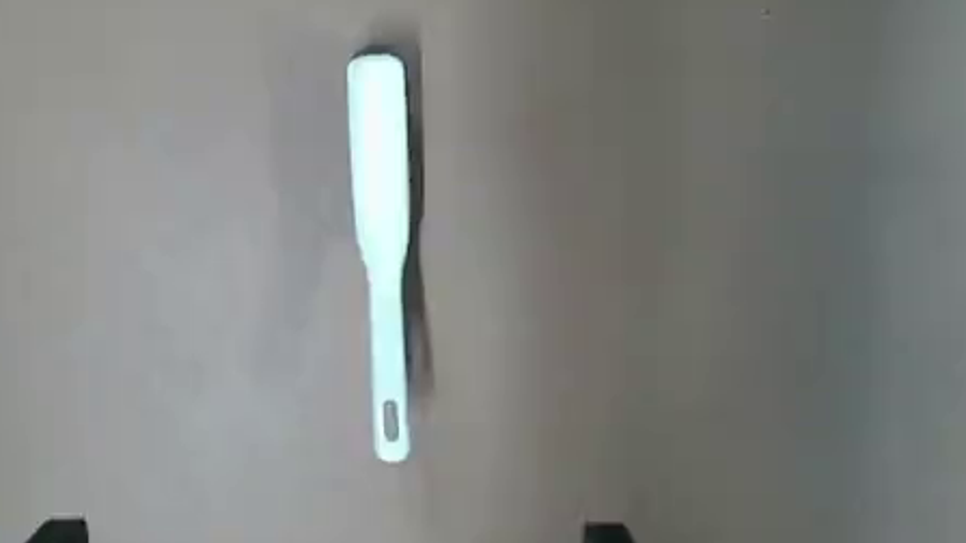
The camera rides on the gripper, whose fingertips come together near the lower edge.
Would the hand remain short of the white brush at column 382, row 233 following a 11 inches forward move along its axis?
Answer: yes
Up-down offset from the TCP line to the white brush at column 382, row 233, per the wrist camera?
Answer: up: 0.7 inches
